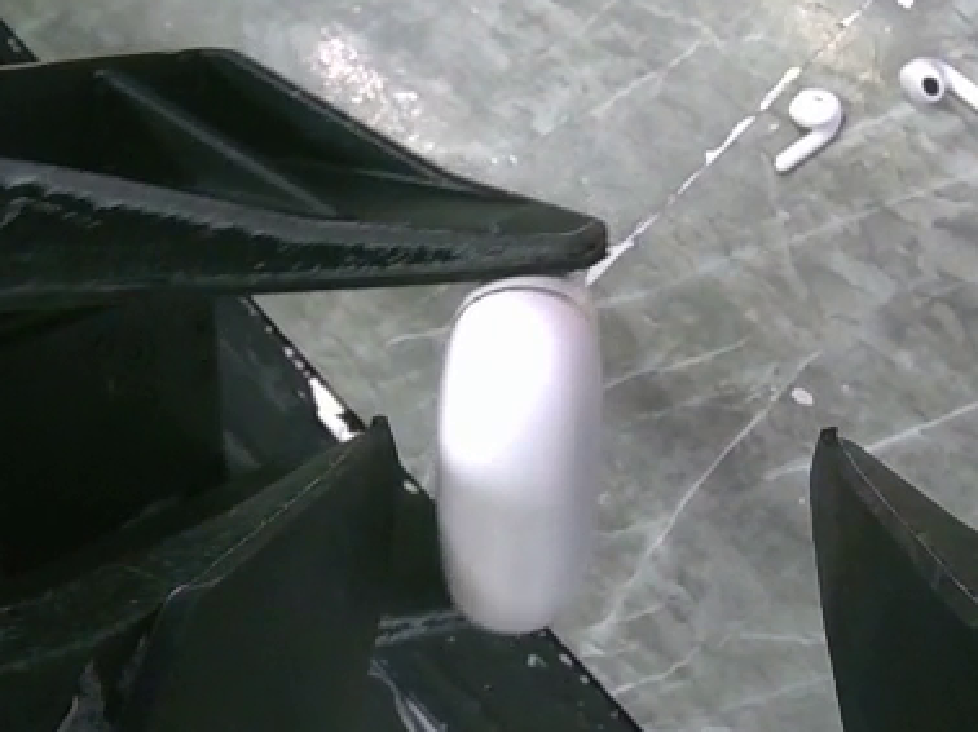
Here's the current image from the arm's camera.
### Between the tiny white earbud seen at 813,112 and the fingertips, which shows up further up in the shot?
the tiny white earbud seen at 813,112

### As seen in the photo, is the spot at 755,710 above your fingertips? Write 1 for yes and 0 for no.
0

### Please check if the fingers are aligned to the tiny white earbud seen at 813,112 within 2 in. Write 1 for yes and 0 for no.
0

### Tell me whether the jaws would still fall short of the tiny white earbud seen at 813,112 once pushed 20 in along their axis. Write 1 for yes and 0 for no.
0

